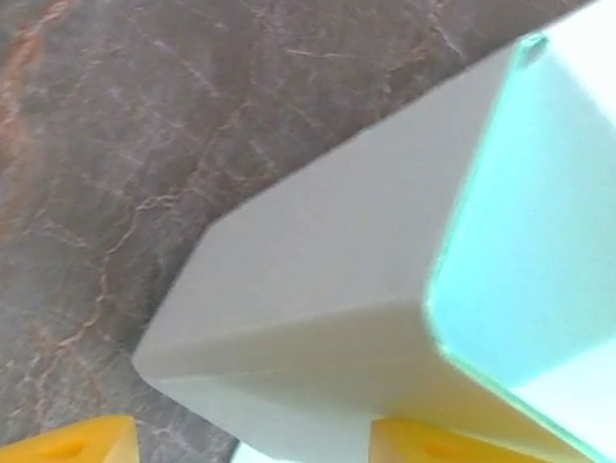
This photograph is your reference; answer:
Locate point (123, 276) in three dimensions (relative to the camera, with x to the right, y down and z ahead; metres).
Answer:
(-0.045, 0.011, 0.154)

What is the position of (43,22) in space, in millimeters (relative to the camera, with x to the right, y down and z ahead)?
(-64, -50, 147)

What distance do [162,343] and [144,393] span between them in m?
0.026

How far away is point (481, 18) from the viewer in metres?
0.252

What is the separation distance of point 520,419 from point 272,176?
121 mm

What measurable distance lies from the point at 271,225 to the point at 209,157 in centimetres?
5.3

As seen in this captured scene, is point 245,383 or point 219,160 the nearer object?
point 245,383

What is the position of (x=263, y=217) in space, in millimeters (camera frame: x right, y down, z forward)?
(-10, -3, 136)

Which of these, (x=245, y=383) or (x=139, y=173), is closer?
(x=245, y=383)

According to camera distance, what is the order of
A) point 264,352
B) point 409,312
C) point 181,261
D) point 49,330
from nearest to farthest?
point 409,312
point 264,352
point 49,330
point 181,261

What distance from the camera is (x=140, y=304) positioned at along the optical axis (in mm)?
156

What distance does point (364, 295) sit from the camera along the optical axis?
0.076 m

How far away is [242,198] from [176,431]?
0.063 m

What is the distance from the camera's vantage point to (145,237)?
0.519 feet

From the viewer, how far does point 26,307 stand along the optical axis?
0.139m

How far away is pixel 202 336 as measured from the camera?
11.6cm

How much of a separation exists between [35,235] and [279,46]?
9.2 centimetres

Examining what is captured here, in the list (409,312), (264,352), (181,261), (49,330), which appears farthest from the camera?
(181,261)

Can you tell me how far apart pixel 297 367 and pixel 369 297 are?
0.023 m

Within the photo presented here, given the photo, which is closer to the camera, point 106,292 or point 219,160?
point 106,292

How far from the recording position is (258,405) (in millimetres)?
119

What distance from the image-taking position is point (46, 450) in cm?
7.6

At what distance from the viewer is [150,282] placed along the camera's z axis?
158 mm
